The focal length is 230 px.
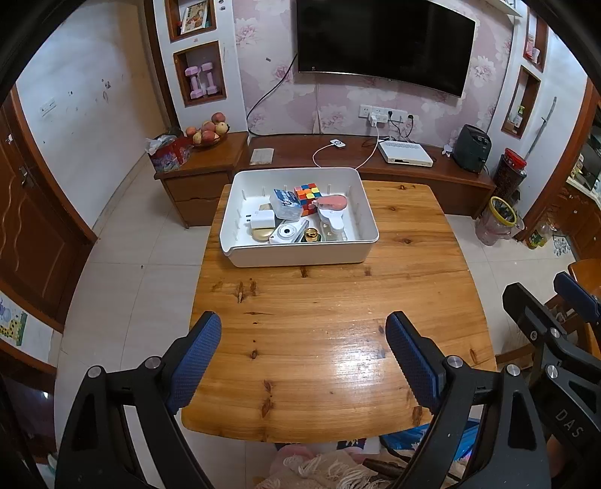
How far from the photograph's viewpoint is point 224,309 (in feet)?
1.389

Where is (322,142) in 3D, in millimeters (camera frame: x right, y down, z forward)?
(130, -674, 1317)

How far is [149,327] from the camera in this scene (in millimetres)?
999

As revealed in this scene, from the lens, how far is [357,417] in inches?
12.01

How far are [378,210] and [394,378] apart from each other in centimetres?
40.5

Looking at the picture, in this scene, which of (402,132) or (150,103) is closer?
(402,132)

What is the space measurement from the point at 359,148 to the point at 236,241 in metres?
1.099

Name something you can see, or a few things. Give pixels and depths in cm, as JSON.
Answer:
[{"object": "white charger", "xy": [262, 219], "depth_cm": 49.5}, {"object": "colour cube", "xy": [307, 194], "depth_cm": 52.7}, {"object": "gold-capped bottle", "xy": [312, 235], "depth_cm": 46.9}, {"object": "white bin", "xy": [301, 256], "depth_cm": 44.2}, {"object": "wooden table", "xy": [338, 339], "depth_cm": 38.9}]

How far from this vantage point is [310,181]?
0.571 m

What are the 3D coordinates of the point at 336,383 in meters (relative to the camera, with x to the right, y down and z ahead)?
(0.059, 0.222, 0.343)

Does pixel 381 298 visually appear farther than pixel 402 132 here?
No

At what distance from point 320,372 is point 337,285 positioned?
6.82 inches

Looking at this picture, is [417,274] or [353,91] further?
[353,91]

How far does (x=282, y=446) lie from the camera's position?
0.678 metres

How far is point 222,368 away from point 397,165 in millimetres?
1281

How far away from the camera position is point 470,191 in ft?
4.010

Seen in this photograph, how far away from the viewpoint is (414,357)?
0.077 meters

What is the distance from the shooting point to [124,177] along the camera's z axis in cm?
171.5
